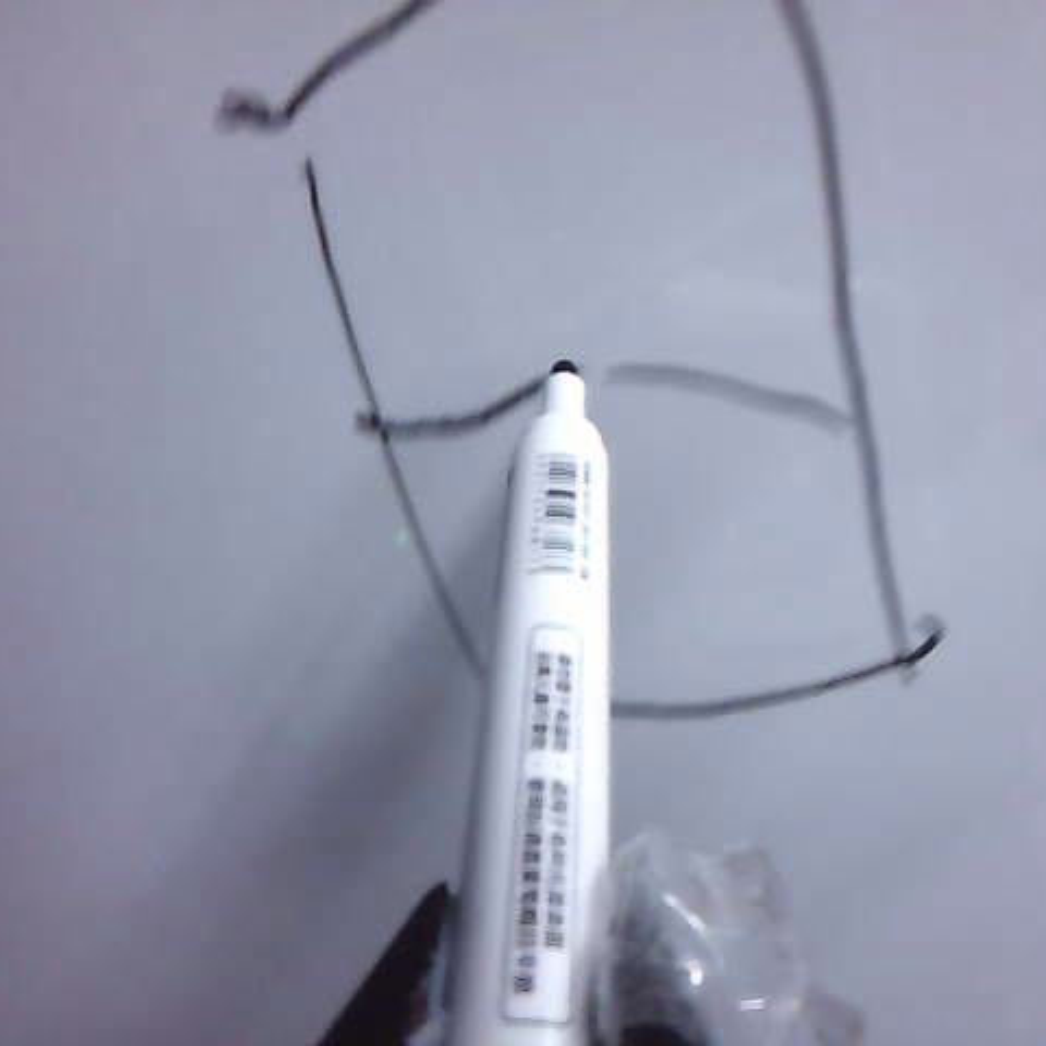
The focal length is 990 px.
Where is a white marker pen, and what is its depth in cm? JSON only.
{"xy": [539, 818], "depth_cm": 9.8}
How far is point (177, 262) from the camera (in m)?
0.195
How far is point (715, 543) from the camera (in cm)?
19.9
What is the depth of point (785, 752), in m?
0.217
